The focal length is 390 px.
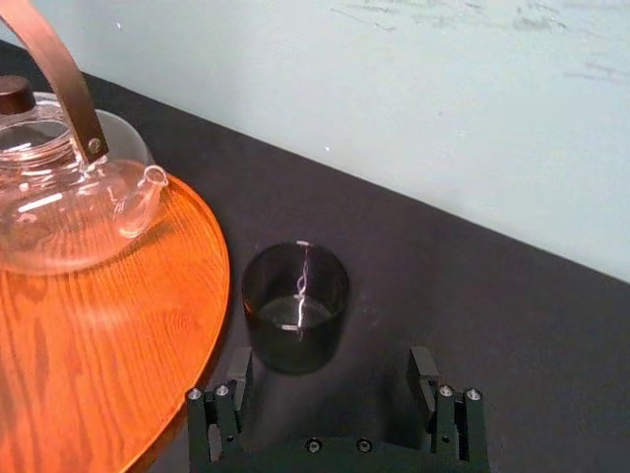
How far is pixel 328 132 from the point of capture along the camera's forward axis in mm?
397

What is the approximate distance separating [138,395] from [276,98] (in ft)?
1.003

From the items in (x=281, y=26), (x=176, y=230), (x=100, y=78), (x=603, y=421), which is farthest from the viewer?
(x=100, y=78)

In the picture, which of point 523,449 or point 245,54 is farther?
point 245,54

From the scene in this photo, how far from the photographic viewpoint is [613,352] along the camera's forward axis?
0.895 feet

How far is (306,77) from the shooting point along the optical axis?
0.371 m

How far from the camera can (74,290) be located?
0.281 m

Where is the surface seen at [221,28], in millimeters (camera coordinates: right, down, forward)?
(-96, -216, 387)

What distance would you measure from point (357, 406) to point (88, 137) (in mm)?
236

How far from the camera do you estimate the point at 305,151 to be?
0.427 metres

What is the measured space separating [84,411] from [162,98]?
401 millimetres

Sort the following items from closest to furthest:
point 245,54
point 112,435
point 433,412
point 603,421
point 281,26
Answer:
1. point 433,412
2. point 112,435
3. point 603,421
4. point 281,26
5. point 245,54

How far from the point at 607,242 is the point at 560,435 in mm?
173

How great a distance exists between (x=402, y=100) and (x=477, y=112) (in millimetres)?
64

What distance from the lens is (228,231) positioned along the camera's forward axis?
1.109ft

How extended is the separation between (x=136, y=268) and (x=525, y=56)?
324 millimetres

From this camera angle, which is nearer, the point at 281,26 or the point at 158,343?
the point at 158,343

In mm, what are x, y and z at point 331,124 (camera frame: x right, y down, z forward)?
(14, -118, 389)

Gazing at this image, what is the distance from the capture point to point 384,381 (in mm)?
249

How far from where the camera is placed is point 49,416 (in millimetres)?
219

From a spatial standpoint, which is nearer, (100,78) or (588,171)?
(588,171)

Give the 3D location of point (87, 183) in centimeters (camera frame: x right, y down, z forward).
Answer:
(-15.4, -3.9, 25.7)

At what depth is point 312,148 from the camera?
41.9cm
